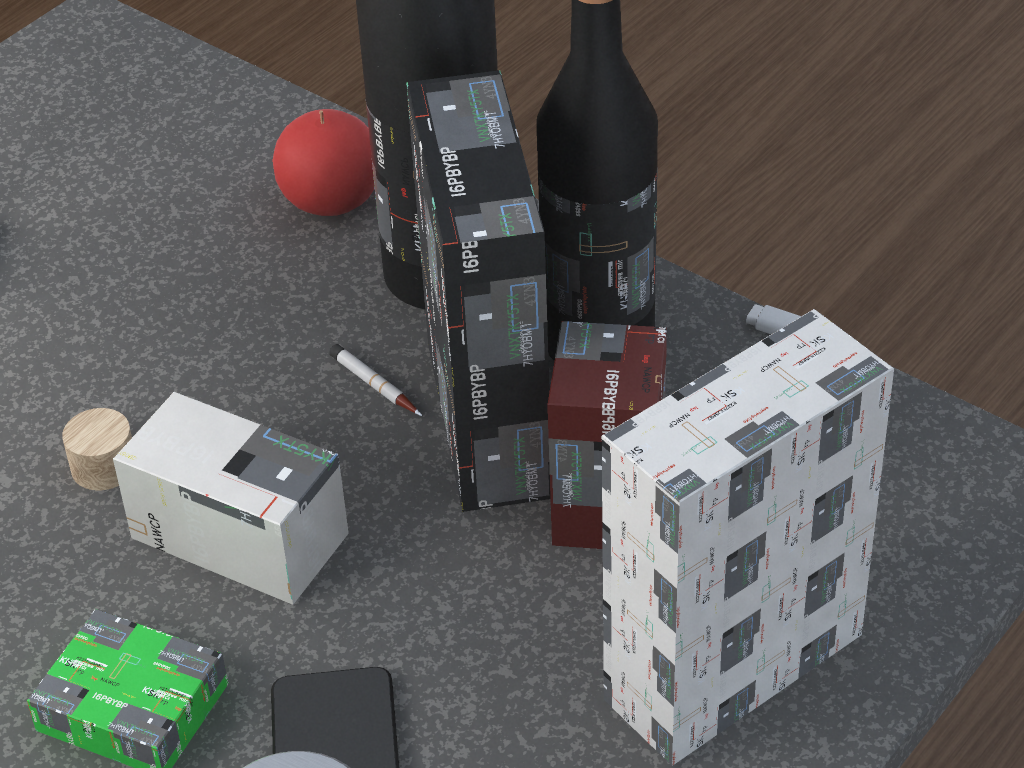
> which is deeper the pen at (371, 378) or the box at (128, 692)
The pen.
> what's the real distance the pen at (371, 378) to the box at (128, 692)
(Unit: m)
0.30 m.
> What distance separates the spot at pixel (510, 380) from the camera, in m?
1.32 m.
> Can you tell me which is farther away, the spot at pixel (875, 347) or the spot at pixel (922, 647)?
The spot at pixel (875, 347).
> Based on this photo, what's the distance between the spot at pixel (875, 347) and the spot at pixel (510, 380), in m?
1.33 m.
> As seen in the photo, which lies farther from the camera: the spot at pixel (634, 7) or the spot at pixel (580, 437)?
The spot at pixel (634, 7).
